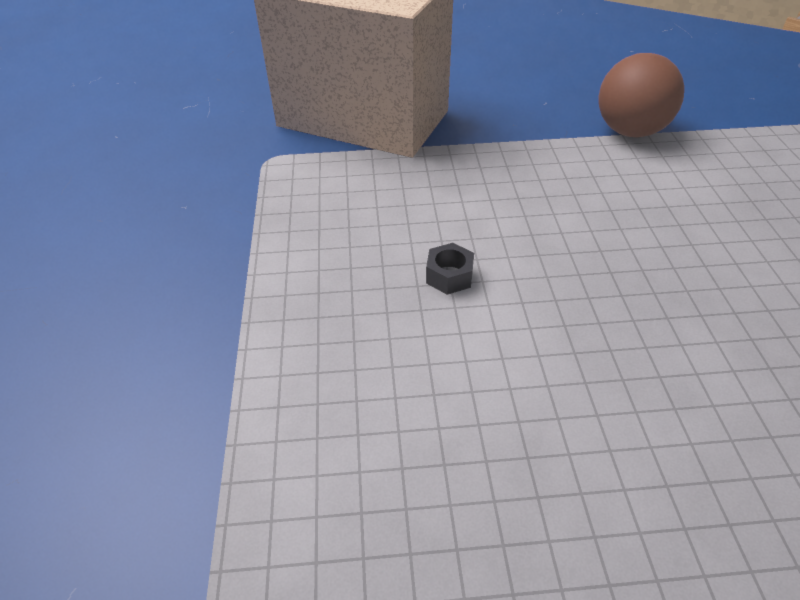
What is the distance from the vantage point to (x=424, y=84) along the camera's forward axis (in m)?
0.310

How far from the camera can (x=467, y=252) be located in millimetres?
258

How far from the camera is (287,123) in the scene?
34.5 cm

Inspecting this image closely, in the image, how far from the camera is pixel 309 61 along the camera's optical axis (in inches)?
12.23

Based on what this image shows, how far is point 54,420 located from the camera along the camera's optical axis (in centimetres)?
21.6

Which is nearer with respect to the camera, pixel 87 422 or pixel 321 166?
pixel 87 422

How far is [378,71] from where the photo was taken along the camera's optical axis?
0.298 meters

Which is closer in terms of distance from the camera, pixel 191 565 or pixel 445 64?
pixel 191 565

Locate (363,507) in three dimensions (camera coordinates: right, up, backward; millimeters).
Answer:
(-11, -65, -192)

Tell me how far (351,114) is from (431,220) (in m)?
0.080

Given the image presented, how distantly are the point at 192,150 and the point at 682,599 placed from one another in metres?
0.304

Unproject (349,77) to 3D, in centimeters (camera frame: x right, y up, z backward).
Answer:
(-2.5, 11.2, -30.7)

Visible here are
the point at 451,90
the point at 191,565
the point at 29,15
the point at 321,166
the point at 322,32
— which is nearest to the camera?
the point at 191,565

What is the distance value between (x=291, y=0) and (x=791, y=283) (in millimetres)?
259

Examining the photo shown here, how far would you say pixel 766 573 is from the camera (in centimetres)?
17.6

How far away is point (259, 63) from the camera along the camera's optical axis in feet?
1.337

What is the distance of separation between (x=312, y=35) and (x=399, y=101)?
5.3 centimetres
